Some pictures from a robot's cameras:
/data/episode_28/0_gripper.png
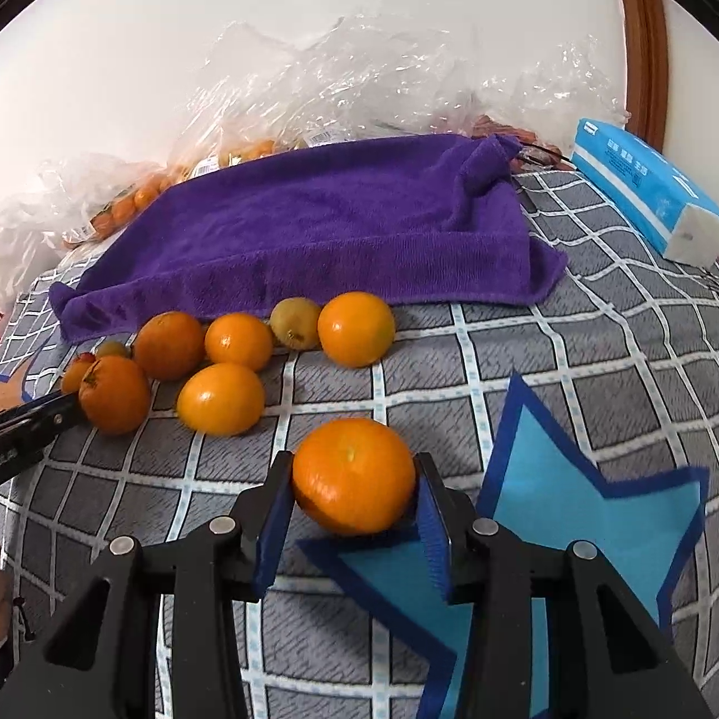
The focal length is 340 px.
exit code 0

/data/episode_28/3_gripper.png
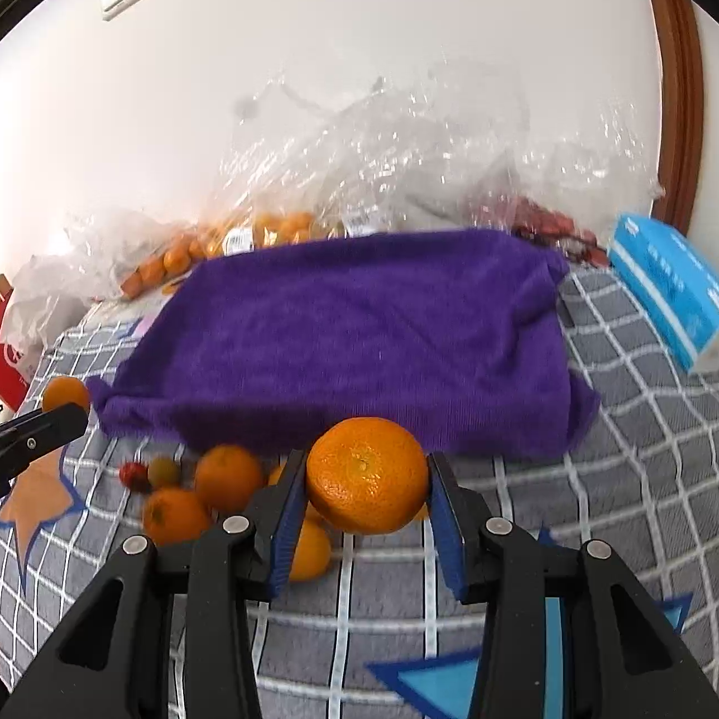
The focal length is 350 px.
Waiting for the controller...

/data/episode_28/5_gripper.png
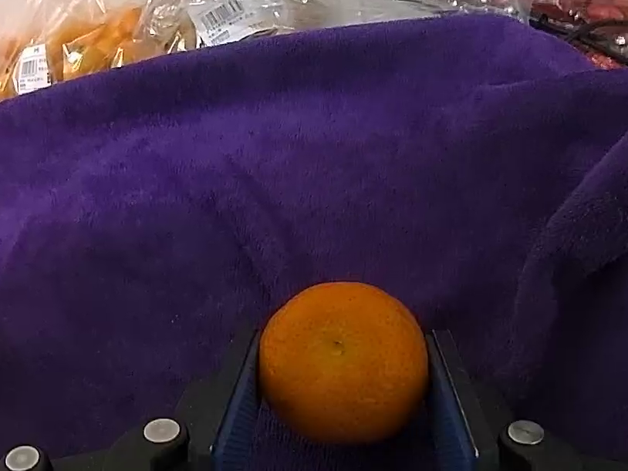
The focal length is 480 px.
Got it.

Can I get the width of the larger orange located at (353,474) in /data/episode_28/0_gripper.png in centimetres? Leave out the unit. 3.8
